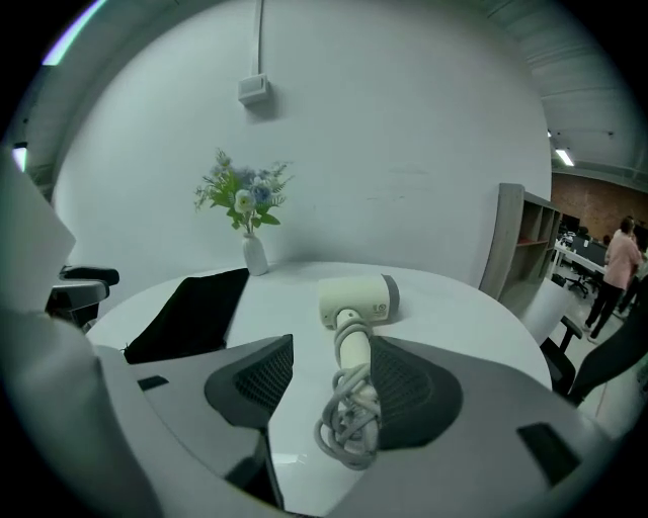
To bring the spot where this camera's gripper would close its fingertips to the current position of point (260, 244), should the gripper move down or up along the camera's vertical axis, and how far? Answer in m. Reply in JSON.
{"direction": "up", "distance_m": 0.102}

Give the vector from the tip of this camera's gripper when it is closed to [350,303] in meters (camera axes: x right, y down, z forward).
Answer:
(0.040, 0.005, 0.097)

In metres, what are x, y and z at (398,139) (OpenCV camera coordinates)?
(0.237, -0.401, 0.398)

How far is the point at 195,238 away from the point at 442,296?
78.5 cm

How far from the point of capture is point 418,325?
0.708 feet

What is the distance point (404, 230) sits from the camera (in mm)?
514

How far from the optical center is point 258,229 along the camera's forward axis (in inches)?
19.14

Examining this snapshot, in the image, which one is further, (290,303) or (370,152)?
(370,152)

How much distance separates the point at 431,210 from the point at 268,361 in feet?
2.110

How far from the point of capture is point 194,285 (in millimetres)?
382

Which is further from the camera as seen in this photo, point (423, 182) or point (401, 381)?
point (423, 182)

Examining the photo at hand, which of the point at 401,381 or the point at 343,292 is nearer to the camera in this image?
the point at 401,381

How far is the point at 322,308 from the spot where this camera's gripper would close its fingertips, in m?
0.104

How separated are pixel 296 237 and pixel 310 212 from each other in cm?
9.3

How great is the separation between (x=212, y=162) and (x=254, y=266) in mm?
388

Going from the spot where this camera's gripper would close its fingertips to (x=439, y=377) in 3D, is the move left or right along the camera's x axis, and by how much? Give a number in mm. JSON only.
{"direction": "right", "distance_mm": 55}

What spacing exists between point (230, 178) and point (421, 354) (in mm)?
401

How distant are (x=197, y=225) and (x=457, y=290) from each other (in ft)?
2.664

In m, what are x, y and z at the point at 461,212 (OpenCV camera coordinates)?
(0.557, -0.198, 0.497)

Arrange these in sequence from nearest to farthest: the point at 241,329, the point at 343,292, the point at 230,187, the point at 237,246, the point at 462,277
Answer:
the point at 343,292 → the point at 241,329 → the point at 230,187 → the point at 237,246 → the point at 462,277

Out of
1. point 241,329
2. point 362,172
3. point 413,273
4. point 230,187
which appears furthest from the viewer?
point 362,172

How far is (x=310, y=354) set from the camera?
0.193 m

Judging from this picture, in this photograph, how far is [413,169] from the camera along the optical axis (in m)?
0.436

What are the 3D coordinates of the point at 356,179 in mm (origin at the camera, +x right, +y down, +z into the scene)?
(96, -257, 445)

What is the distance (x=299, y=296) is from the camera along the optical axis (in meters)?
0.325

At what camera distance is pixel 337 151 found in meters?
0.411

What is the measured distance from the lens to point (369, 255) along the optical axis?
54.0 cm
